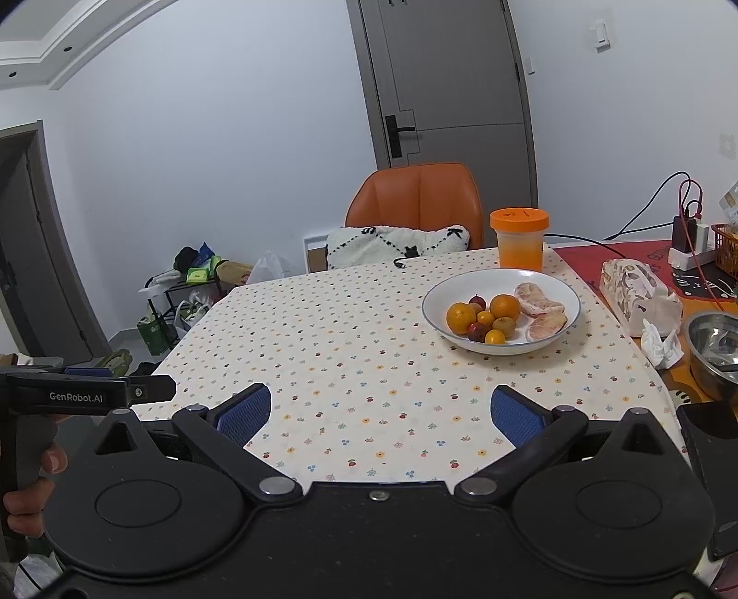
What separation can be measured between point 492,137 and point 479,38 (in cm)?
57.6

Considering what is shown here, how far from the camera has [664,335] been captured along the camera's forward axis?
32.4cm

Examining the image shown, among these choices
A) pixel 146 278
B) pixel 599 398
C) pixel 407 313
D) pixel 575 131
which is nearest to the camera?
pixel 599 398

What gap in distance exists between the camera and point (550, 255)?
594mm

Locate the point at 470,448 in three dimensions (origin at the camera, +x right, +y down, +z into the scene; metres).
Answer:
(0.077, 0.122, 0.269)

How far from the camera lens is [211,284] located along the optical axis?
1.859m

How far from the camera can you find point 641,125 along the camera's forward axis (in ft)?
2.319

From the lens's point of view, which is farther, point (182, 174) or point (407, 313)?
point (182, 174)

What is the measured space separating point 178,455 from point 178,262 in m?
2.144

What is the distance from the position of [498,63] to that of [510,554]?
6.573ft

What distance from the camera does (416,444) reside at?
0.285 m

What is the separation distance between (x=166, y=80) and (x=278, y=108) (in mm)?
820

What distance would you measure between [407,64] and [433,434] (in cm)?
178.7

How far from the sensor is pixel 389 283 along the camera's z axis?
0.612 m

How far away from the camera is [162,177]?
1746mm

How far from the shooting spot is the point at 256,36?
138.4 cm

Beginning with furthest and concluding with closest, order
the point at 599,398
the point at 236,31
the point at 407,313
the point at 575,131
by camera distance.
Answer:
the point at 236,31 → the point at 575,131 → the point at 407,313 → the point at 599,398

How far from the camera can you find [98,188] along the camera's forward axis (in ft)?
5.753

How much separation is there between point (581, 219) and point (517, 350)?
4.119 ft

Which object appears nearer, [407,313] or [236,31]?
[407,313]

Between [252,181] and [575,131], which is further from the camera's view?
[252,181]

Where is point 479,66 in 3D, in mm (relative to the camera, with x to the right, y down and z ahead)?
(527, -1250, 1436)

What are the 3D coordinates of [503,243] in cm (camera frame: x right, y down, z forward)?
(20.1, -9.9, 52.9)
